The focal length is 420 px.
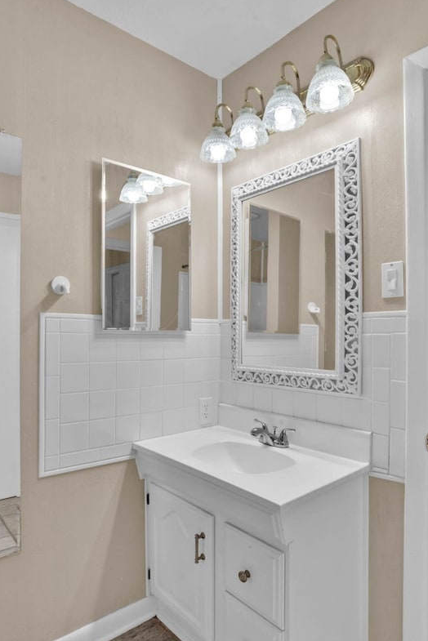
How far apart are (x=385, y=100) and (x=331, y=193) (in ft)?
1.11

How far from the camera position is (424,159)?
1.33m

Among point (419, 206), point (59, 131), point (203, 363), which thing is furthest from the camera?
point (203, 363)

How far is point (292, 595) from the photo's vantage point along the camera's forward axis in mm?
1174

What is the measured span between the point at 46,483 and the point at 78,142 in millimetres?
1307

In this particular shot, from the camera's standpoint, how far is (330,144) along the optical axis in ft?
5.25

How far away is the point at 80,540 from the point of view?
1.60 metres

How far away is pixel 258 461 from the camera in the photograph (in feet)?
5.47

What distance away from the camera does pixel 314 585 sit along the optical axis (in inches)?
49.2

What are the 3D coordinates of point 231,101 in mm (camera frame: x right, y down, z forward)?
(87, -1064, 2059)

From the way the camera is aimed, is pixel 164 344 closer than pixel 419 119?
No

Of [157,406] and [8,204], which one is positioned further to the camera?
[157,406]

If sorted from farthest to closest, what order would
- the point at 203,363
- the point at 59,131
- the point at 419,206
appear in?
1. the point at 203,363
2. the point at 59,131
3. the point at 419,206

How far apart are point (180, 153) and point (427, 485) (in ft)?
5.51

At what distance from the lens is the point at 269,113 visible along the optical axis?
1569 mm

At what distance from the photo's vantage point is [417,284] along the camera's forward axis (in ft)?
4.36

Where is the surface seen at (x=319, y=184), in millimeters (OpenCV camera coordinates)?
(413, -529, 1629)

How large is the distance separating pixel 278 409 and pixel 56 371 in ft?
2.99

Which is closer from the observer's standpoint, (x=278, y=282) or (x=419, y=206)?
(x=419, y=206)

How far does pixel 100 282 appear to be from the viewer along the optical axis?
66.0 inches

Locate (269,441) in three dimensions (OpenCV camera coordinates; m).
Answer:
(0.23, 0.50, 1.68)

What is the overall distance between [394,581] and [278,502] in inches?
24.3

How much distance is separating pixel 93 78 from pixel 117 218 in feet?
1.80
